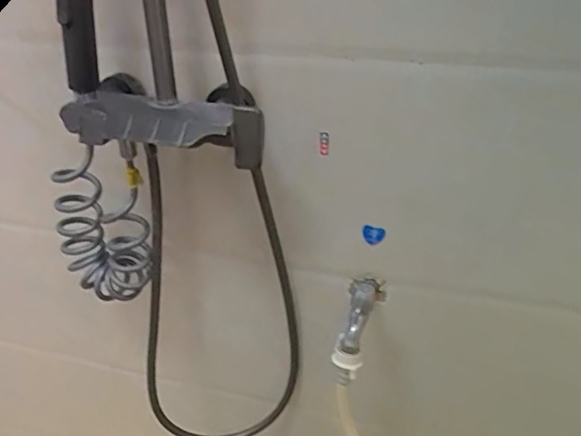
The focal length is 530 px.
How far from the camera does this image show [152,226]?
2.306 feet

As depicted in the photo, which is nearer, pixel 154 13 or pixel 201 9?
pixel 154 13

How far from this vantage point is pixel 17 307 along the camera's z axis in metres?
0.98

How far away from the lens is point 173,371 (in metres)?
0.95

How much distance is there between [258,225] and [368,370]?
0.29 meters

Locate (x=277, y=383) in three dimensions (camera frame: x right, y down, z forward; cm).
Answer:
(-2.2, 28.0, 88.8)

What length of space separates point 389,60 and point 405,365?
0.43 metres

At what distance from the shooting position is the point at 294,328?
32.08 inches

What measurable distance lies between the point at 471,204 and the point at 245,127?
0.947ft

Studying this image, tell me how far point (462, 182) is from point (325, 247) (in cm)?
20.3

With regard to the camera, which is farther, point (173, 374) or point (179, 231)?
point (173, 374)

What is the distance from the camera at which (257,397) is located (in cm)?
92.5

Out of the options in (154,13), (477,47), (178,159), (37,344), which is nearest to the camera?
(477,47)

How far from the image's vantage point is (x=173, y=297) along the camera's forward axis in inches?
33.04

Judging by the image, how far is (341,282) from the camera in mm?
736

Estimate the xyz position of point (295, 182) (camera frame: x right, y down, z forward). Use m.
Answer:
(0.006, -0.046, 0.672)

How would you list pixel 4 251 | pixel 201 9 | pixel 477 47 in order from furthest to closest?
1. pixel 4 251
2. pixel 201 9
3. pixel 477 47

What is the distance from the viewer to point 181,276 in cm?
81.4

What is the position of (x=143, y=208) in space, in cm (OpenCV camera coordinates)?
(-19.4, -1.3, 69.5)

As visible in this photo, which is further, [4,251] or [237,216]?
[4,251]

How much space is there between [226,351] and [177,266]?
17.2 cm

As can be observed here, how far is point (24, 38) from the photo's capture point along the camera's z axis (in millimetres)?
905

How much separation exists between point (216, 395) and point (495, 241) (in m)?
0.57
